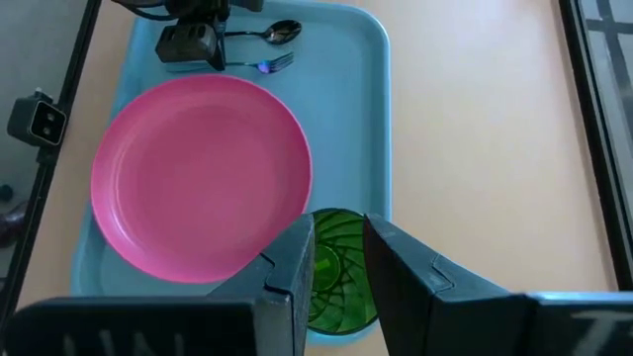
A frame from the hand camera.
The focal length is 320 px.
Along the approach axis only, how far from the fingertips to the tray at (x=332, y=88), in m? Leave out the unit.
0.370
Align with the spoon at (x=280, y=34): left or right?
left
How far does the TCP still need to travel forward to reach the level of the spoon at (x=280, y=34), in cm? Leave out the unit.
40.6
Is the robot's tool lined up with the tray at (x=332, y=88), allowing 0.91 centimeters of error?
No.
